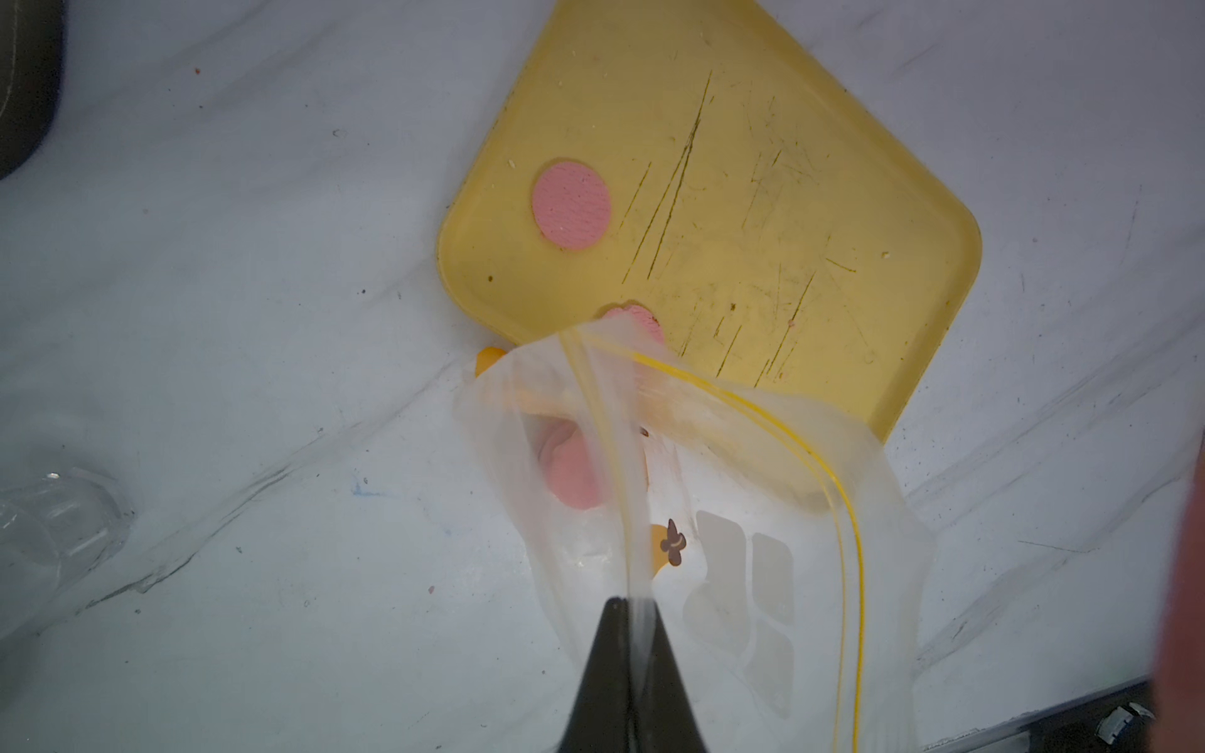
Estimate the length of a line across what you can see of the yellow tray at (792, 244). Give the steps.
True size ≈ 31.3 cm
Edges: (506, 104), (943, 334)
Apparent size = √((943 - 506)² + (334 - 104)²) = 494 px
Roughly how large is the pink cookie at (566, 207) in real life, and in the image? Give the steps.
True size ≈ 4.3 cm
Edges: (536, 223), (606, 187)
Apparent size = √((606 - 536)² + (223 - 187)²) = 79 px
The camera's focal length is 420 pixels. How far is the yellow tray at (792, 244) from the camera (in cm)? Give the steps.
Depth = focal length × true size / apparent size = 420 × 31.3 / 494 = 26.6 cm
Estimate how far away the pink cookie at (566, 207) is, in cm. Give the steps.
Depth = focal length × true size / apparent size = 420 × 4.3 / 79 = 22.9 cm
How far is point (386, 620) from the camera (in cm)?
24.9
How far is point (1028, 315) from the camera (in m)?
0.323
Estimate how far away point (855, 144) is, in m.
0.267
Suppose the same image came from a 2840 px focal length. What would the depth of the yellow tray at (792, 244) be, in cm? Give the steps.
Depth = focal length × true size / apparent size = 2840 × 31.3 / 494 = 179.9 cm
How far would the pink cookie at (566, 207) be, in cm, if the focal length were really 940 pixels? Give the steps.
Depth = focal length × true size / apparent size = 940 × 4.3 / 79 = 51.2 cm
